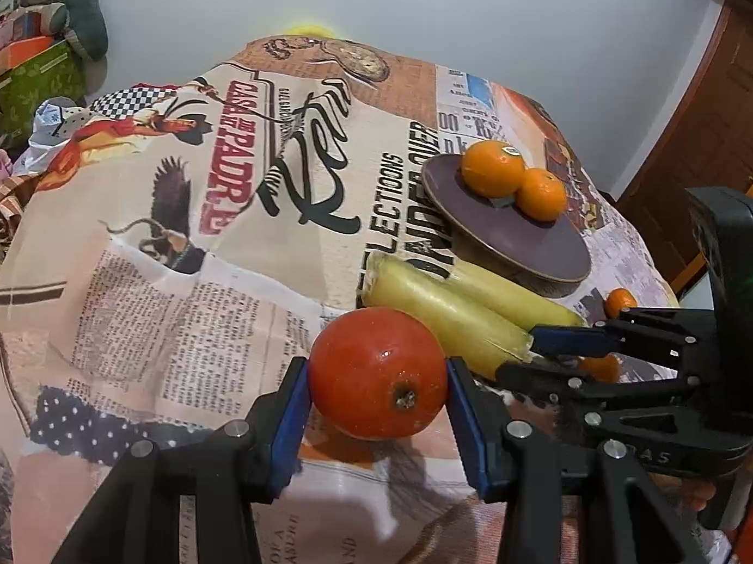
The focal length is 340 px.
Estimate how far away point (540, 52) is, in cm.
114.6
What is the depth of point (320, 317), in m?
0.194
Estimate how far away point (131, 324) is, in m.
0.166
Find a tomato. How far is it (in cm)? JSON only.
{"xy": [378, 373], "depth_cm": 9.6}
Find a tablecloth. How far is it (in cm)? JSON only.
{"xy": [161, 278], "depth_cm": 18.9}
